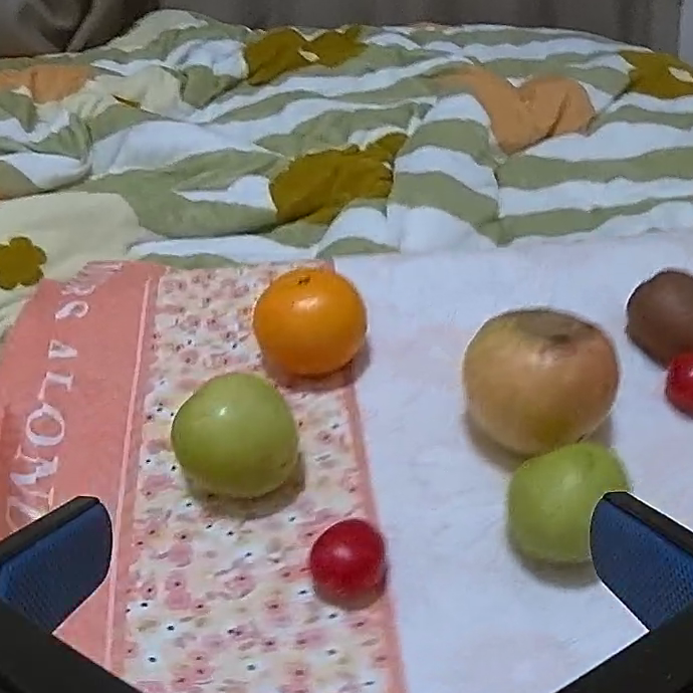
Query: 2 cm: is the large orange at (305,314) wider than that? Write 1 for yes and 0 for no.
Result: 1
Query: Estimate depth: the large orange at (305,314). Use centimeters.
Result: 37.1 cm.
